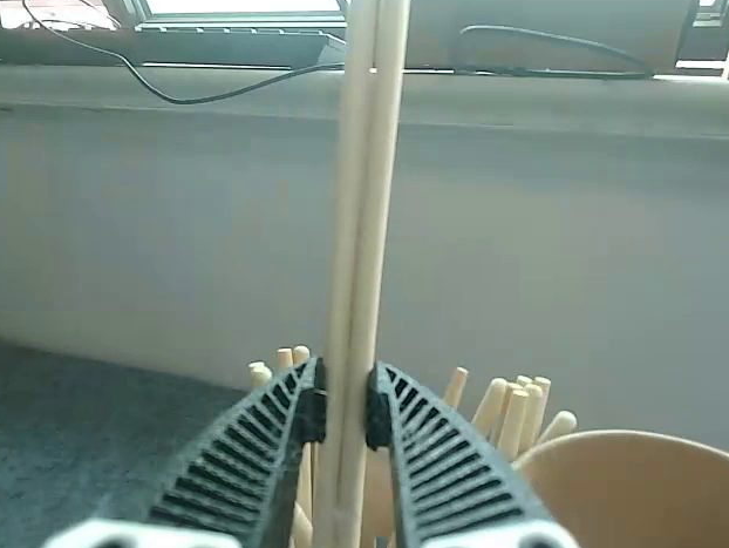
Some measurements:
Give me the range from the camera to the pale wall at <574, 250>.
34.8 centimetres.
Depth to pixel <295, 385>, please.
11.6 centimetres.
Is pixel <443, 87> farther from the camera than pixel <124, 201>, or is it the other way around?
Pixel <124, 201>.
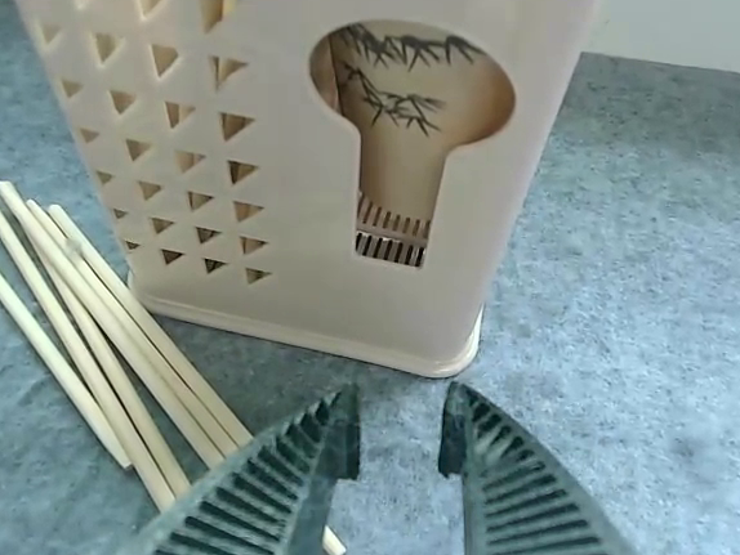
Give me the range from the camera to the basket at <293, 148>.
16.2 centimetres.
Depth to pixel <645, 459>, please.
20.5 centimetres.
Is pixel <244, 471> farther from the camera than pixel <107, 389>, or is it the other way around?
Pixel <107, 389>.
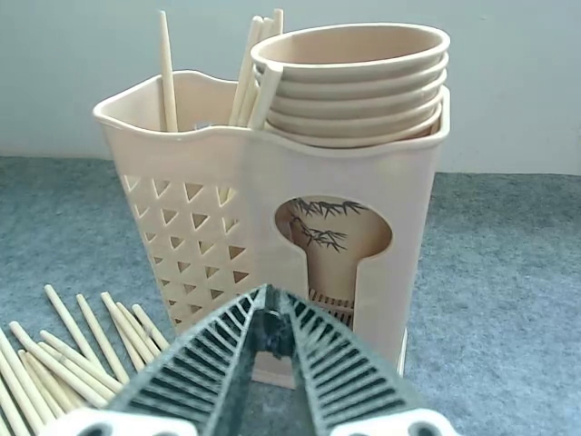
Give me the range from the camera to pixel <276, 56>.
17.7 centimetres.
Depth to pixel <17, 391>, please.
23.6 centimetres.
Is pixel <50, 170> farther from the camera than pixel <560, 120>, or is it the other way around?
Pixel <50, 170>.
